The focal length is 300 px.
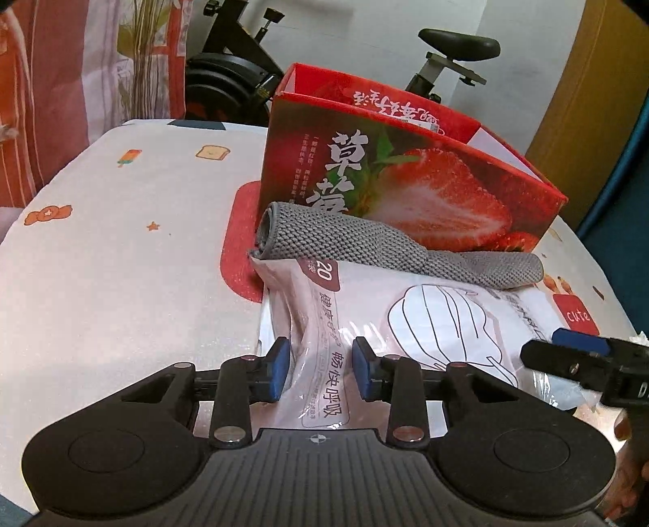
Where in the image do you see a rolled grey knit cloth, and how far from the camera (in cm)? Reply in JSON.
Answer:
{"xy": [365, 247], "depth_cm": 23.3}

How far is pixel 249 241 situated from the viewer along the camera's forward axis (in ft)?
0.86

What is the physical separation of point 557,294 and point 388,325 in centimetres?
33.9

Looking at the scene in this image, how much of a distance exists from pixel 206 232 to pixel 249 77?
0.67 m

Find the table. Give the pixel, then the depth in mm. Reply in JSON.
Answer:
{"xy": [122, 251], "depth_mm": 217}

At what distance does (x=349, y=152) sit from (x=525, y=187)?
0.571 feet

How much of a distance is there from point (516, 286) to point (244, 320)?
254 millimetres

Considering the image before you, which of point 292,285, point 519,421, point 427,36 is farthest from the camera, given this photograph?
point 427,36

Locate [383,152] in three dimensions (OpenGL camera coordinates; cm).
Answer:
(5.0, 9.2, -21.6)

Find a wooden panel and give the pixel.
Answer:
(588,81)

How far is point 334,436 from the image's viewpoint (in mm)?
60

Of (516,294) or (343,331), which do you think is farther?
(516,294)

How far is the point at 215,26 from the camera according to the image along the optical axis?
22.92 inches

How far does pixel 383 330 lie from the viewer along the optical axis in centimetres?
17.3

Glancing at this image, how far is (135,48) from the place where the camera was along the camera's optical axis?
34.0 cm

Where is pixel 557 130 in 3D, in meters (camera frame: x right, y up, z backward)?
(0.575, 0.345, -0.501)

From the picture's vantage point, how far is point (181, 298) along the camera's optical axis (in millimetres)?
204

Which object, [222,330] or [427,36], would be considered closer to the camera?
[222,330]

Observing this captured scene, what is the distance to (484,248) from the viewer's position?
286 mm

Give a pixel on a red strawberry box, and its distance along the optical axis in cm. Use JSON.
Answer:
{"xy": [426, 178], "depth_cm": 23.2}

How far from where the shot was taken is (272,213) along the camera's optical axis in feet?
0.73
